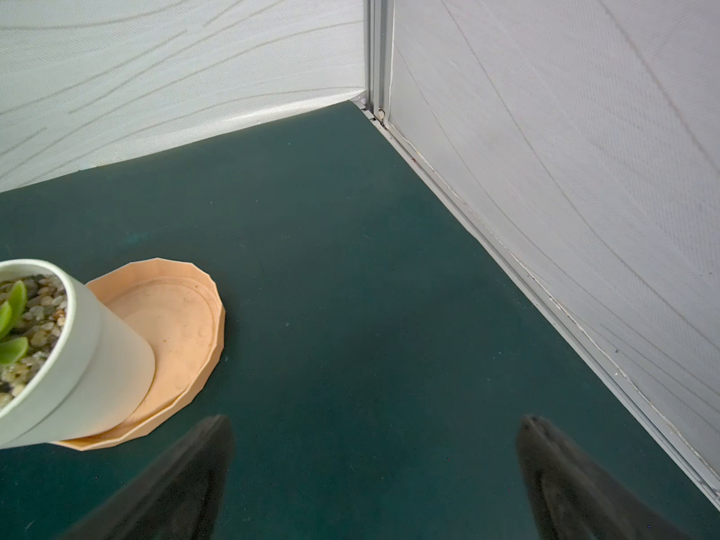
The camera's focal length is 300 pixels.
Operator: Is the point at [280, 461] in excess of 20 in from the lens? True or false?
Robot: false
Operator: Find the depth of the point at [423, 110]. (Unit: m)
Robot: 0.405 m
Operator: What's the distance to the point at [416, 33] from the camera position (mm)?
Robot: 365 mm
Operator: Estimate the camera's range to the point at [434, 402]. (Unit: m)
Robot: 0.229 m
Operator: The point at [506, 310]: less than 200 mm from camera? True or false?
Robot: false
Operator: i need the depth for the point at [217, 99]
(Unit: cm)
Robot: 40.5 cm
